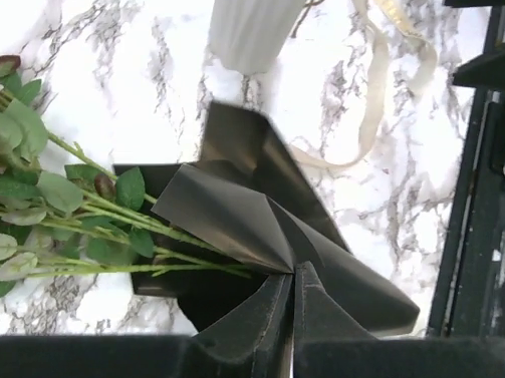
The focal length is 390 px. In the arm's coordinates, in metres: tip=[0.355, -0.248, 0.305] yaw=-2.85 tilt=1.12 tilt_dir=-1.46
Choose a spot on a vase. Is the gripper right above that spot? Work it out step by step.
Vase: pixel (256, 7)
Going straight down, the gripper lands at: (219, 291)
Offset right in the picture ≈ 0.010 m
Offset up in the picture ≈ 0.243 m
Picture right, in the arm's axes = (cos(yaw), sin(yaw)) = (cos(-2.85), sin(-2.85)) = (-0.958, -0.287)
Picture up, in the arm's axes = (-sin(yaw), cos(yaw)) = (0.287, -0.958)
Move = offset right · picture right + offset up · picture up = 0.010 · (-0.958, -0.287) + 0.243 · (0.287, -0.958) = (0.060, -0.236) m
Goal = tip + move = (0.355, -0.248) + (0.060, -0.236) = (0.415, -0.484) m
Length of the move = √(0.060² + (-0.236)²) = 0.244 m
Lined up (within 0.02 m)? 0.244 ≥ 0.02, so no
